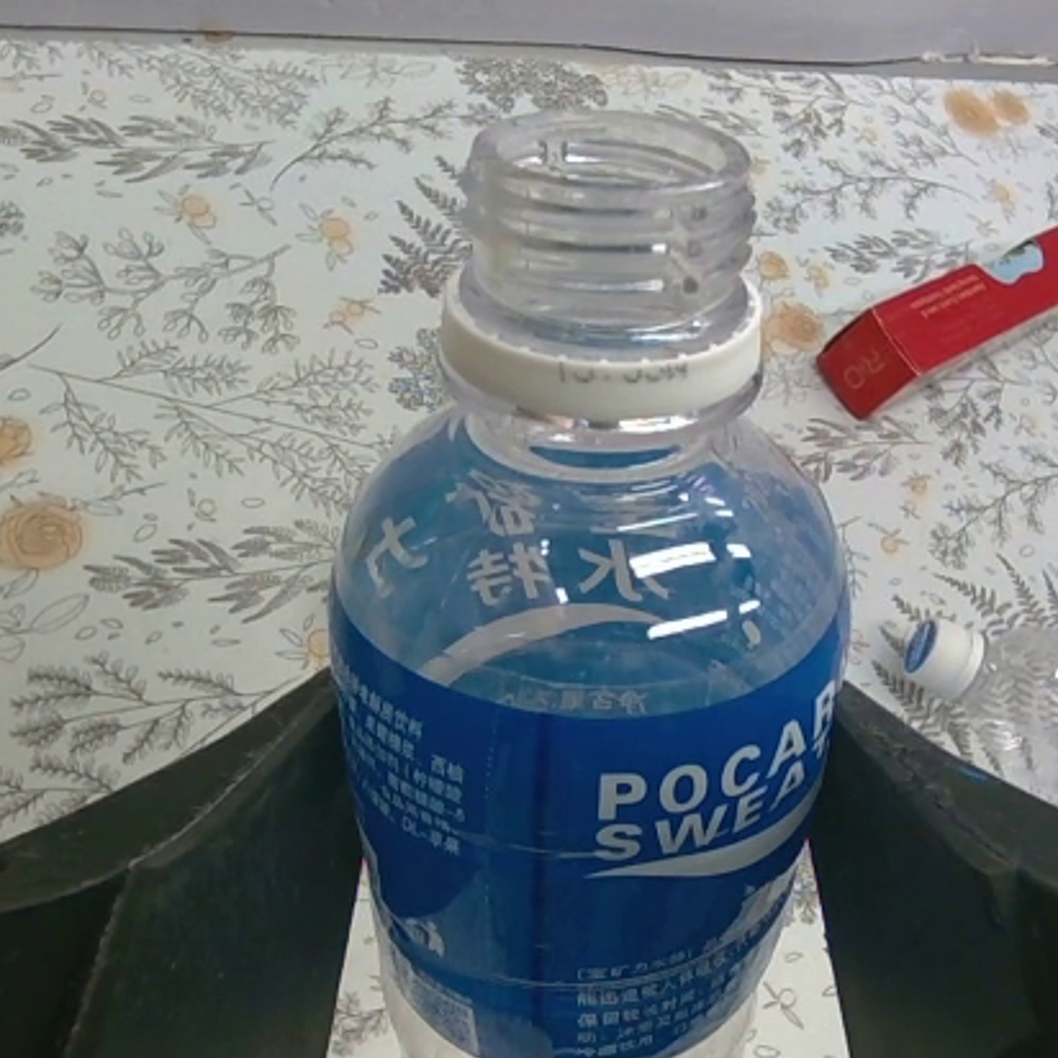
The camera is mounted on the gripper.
- measured depth of the small bottle at column 591, row 615: 10 centimetres.
- the white cap at column 943, row 653 est. width: 3 centimetres.
